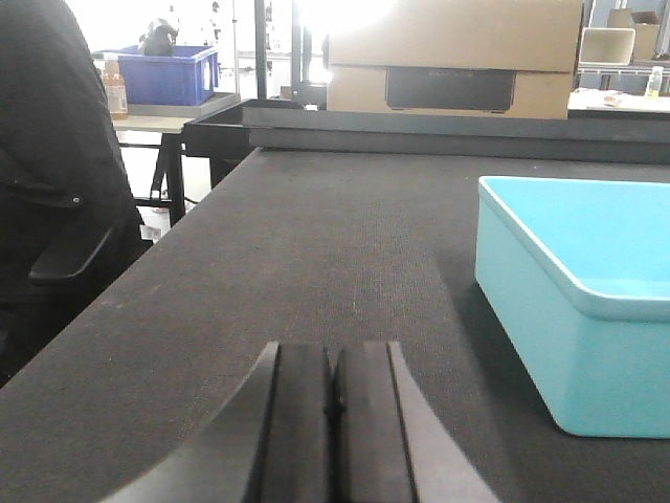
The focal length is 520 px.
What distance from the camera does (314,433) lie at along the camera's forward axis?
0.084m

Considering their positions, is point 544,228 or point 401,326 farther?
point 544,228

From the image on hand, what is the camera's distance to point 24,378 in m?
0.353

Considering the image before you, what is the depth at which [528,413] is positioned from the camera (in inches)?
12.79

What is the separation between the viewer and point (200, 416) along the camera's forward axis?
0.318m

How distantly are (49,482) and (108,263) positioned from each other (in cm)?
64.6

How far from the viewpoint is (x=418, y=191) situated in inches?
30.47

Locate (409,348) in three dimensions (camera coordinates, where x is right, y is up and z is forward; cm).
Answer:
(6.6, -8.9, 39.0)

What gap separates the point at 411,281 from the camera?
1.620ft

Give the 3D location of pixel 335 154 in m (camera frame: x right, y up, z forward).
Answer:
(0.025, 0.143, 0.994)

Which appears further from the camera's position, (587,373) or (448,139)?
(448,139)

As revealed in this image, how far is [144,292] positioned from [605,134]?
0.894 metres

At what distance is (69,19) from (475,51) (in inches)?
28.50

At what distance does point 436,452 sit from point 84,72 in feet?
3.148

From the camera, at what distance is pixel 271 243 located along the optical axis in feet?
1.904

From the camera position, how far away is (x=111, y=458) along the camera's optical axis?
287mm

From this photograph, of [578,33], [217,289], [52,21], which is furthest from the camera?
[578,33]

